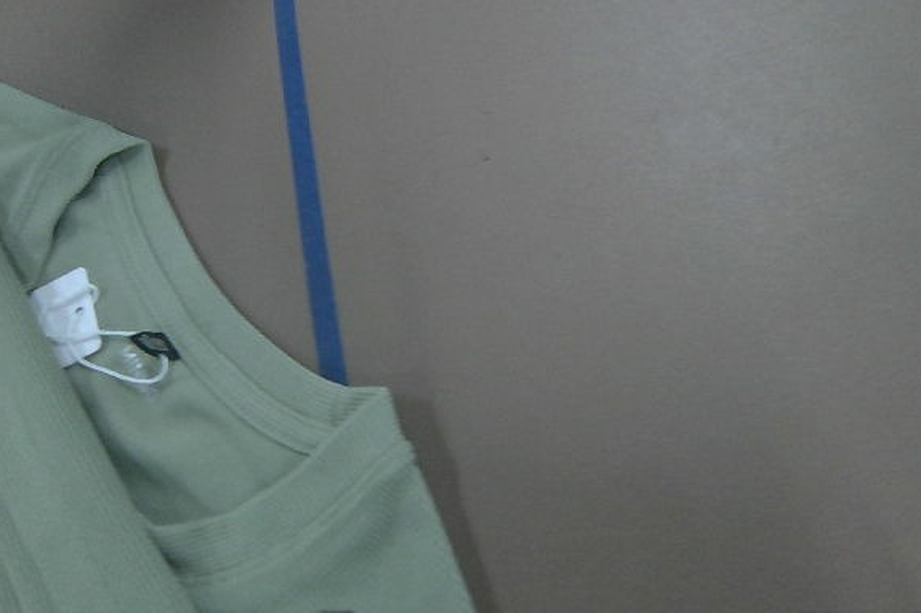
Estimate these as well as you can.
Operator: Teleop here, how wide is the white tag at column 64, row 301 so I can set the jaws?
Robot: 0.023 m
